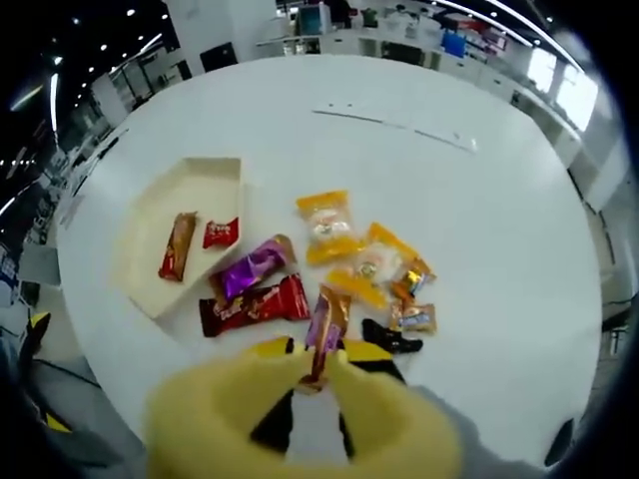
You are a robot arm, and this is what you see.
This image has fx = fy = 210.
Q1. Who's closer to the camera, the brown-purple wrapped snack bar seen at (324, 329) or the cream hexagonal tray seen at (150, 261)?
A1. brown-purple wrapped snack bar

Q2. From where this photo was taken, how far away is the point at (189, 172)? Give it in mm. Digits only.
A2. 250

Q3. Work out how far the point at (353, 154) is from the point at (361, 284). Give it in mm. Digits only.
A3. 178

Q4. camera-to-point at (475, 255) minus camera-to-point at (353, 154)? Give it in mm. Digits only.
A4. -80

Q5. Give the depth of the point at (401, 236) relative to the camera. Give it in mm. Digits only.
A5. 191

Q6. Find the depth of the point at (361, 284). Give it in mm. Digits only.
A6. 155

